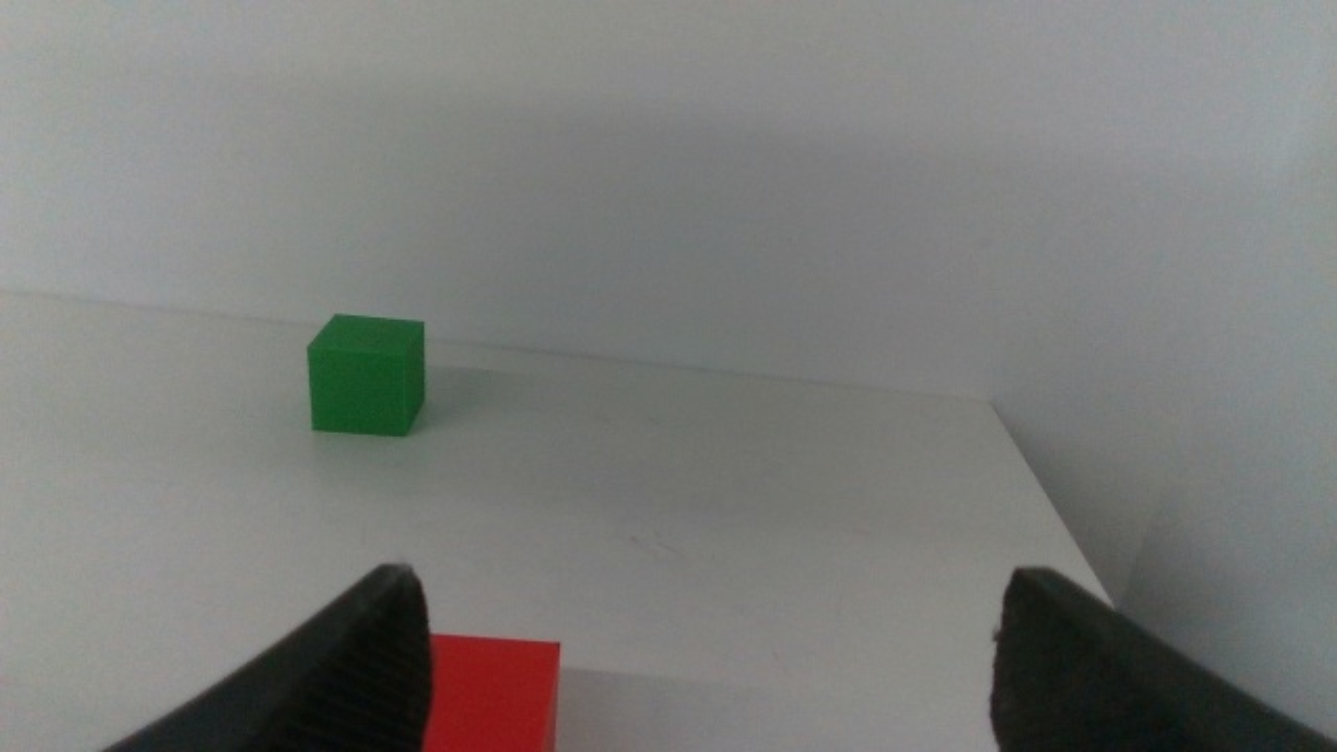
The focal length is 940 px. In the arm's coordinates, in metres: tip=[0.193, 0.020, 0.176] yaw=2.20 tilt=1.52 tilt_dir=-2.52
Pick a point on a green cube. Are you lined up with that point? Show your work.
Green cube: pixel (368, 374)
Where the gripper would land if lowered straight down: below the picture
Offset right in the picture ≈ -0.154 m
Offset up in the picture ≈ 0.380 m
Picture right, in the arm's axes = (cos(yaw), sin(yaw)) = (cos(2.20), sin(2.20)) = (-0.589, 0.808)
Picture up, in the arm's axes = (-sin(yaw), cos(yaw)) = (-0.808, -0.589)
Move = offset right * picture right + offset up * picture up = -0.154 * (-0.589, 0.808) + 0.380 * (-0.808, -0.589) = (-0.216, -0.348) m
Goal = tip + move = (0.193, 0.020) + (-0.216, -0.348) = (-0.023, -0.328) m
Distance to move = sqrt((-0.216)^2 + (-0.348)^2) = 0.410 m
Lined up (within 0.02 m)? 0.410 >= 0.02, so no
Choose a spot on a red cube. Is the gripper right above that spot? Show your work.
Red cube: pixel (496, 692)
Where the gripper would land if lowered straight down: below the picture
Offset right in the picture ≈ -0.042 m
Offset up in the picture ≈ 0.129 m
Picture right, in the arm's axes = (cos(yaw), sin(yaw)) = (cos(2.20), sin(2.20)) = (-0.589, 0.808)
Picture up, in the arm's axes = (-sin(yaw), cos(yaw)) = (-0.808, -0.589)
Move = offset right * picture right + offset up * picture up = -0.042 * (-0.589, 0.808) + 0.129 * (-0.808, -0.589) = (-0.079, -0.110) m
Goal = tip + move = (0.193, 0.020) + (-0.079, -0.110) = (0.114, -0.090) m
Distance to move = sqrt((-0.079)^2 + (-0.110)^2) = 0.135 m
Lined up (within 0.02 m)? 0.135 >= 0.02, so no
